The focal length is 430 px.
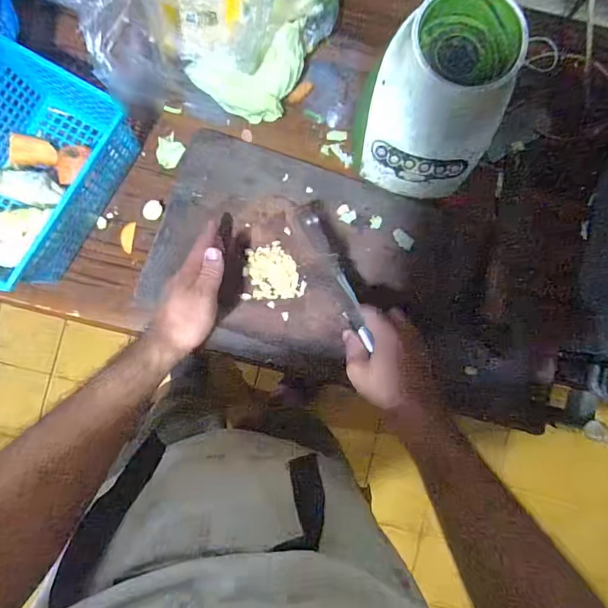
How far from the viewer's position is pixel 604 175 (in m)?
0.559

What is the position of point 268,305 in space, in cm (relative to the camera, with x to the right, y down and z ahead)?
(-4.7, 0.1, 55.2)

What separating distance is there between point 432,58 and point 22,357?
4.714ft

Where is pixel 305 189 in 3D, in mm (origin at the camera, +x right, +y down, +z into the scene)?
(1, -154, 564)

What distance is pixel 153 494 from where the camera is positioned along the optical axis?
0.319 meters

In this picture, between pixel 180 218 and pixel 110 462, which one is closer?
pixel 110 462

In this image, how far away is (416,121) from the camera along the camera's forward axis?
0.461 meters

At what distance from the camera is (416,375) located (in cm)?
53.6

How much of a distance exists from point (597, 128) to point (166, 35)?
22.64 inches

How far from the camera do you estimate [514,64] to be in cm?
39.9

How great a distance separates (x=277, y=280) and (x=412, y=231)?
189 millimetres

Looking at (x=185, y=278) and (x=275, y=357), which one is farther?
(x=275, y=357)

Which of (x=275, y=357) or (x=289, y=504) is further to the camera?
(x=275, y=357)

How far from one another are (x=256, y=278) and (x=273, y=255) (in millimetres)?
38

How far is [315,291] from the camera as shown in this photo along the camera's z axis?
555 mm

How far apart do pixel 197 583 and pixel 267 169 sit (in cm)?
46.7

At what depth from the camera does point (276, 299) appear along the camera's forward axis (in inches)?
21.78

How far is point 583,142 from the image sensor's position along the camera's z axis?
574 millimetres

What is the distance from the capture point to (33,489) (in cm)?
30.1

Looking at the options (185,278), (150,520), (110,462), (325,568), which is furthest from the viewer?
(185,278)

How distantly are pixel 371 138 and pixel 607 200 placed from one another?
0.330 metres

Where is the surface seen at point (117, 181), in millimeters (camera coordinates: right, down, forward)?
(-244, -161, 551)

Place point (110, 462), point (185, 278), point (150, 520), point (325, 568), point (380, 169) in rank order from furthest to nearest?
point (380, 169) > point (185, 278) > point (110, 462) > point (150, 520) > point (325, 568)
